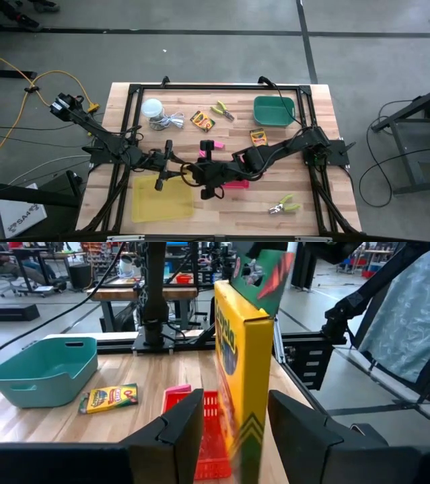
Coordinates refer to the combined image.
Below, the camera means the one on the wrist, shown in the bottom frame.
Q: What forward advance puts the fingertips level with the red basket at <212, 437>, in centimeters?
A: Approx. 24.2cm.
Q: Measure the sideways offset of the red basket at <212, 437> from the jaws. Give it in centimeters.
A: Left: 2.0cm.
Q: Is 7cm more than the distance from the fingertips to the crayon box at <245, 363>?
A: Yes.
